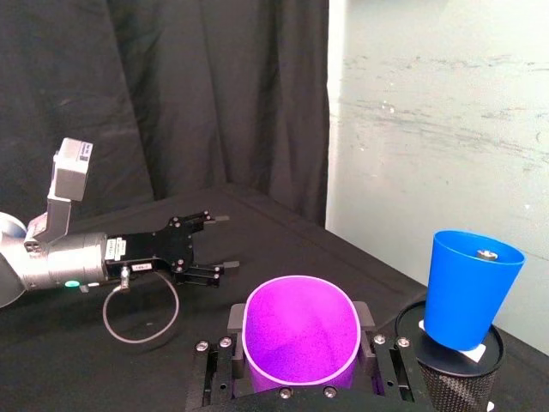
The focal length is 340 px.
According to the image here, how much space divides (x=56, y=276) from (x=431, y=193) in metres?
0.736

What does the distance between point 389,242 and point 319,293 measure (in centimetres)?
82.1

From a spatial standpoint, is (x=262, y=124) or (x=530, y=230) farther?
(x=262, y=124)

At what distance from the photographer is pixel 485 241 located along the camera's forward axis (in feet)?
0.924

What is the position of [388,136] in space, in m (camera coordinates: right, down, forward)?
(0.282, -0.172, 0.832)

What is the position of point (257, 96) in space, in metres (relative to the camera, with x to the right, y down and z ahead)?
(-0.041, -0.281, 0.861)

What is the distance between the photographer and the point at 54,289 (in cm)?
52.3

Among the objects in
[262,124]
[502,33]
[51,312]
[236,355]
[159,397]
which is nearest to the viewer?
[236,355]

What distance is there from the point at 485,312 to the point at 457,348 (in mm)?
40

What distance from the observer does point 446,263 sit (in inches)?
9.85

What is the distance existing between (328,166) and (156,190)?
18.95 inches

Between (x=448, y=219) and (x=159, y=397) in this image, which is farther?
(x=448, y=219)

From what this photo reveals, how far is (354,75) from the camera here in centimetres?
86.6

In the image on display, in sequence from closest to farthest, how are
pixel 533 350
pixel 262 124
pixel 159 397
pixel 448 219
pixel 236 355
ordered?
1. pixel 236 355
2. pixel 159 397
3. pixel 533 350
4. pixel 448 219
5. pixel 262 124

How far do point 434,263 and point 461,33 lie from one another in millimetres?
567

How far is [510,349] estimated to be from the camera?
1.264 ft

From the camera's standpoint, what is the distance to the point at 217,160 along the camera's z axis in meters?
0.886

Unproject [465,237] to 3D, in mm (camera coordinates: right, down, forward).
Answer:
(164, 26, 287)

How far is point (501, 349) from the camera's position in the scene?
0.268 metres

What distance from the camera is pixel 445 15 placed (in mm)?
644

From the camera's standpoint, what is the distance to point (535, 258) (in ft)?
2.070

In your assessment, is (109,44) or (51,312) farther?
(109,44)

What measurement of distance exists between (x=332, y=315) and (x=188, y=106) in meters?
0.734
